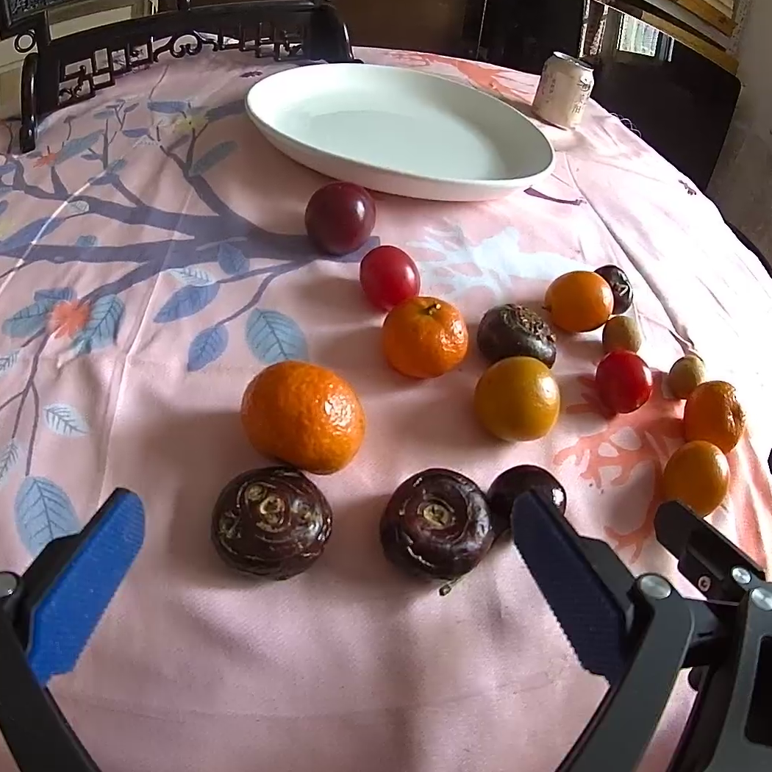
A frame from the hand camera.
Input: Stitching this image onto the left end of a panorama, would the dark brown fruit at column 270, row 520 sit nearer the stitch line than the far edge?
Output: No.
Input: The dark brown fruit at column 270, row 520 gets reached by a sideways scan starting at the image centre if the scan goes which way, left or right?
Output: Left.
